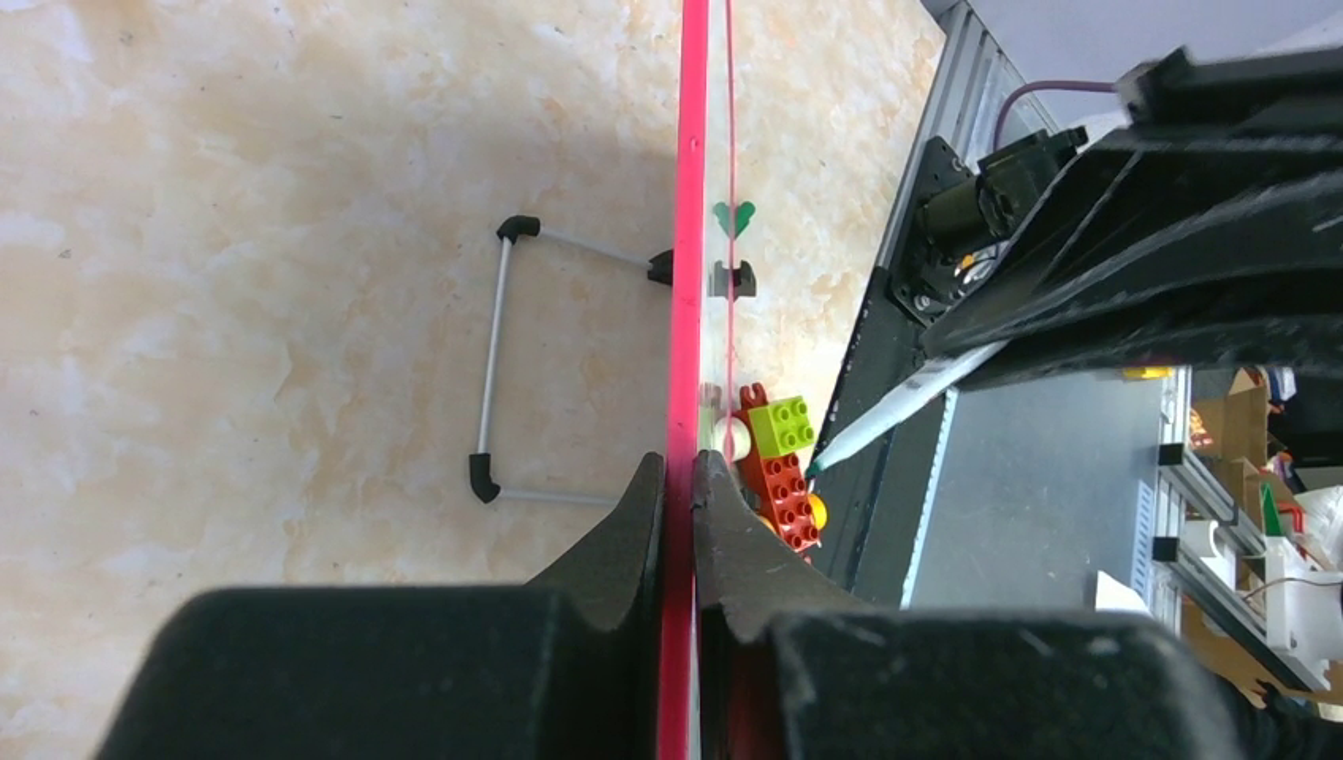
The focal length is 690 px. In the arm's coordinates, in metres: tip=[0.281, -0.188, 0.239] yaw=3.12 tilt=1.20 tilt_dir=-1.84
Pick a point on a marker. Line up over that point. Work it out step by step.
Marker: pixel (944, 371)
Going straight down, the gripper lands at: (432, 517)
Gap right in the image ≈ 0.102 m
Gap up in the image ≈ 0.039 m
Image right, in the arm's axes = (cos(yaw), sin(yaw)) = (cos(3.12), sin(3.12)) = (-1.000, 0.022)
Image up, in the arm's axes = (-sin(yaw), cos(yaw)) = (-0.022, -1.000)
Move = gap right × image right + gap up × image up = 0.102 × (-1.000, 0.022) + 0.039 × (-0.022, -1.000) = (-0.103, -0.037) m
Target = tip + move = (0.281, -0.188) + (-0.103, -0.037) = (0.178, -0.225) m
Distance to move = √((-0.103)² + (-0.037)²) = 0.109 m
Lined up before moving (within 0.02 m)? 0.109 ≥ 0.02, so no
